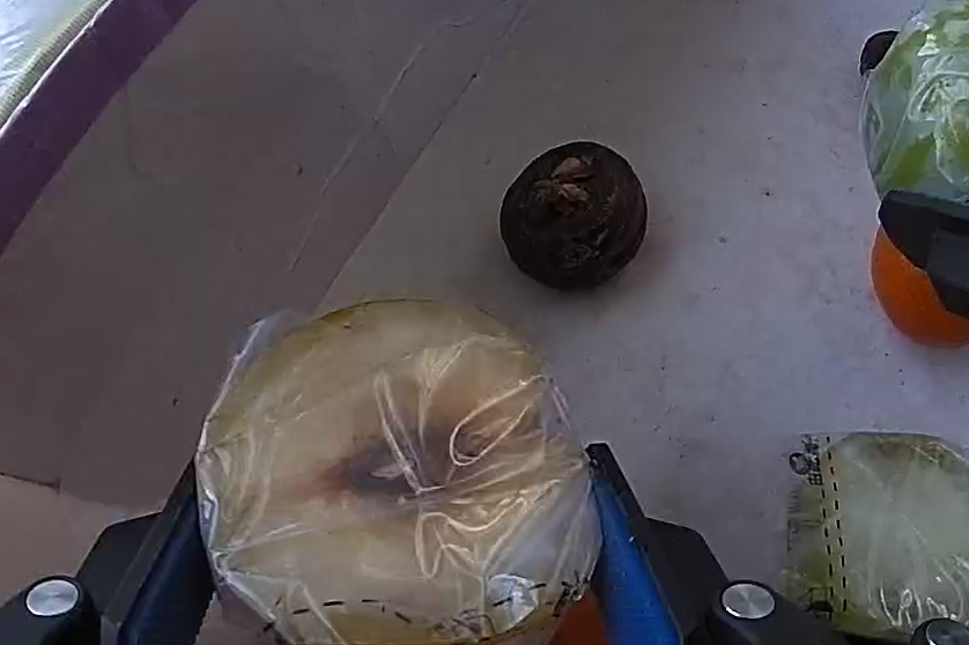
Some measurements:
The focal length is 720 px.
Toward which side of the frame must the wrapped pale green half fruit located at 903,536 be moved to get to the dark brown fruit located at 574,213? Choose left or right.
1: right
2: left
2
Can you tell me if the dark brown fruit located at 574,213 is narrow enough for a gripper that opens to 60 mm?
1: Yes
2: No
1
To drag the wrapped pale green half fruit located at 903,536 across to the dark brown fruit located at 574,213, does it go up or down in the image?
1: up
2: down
1
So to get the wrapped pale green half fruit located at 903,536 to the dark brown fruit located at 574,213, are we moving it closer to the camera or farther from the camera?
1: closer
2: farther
2
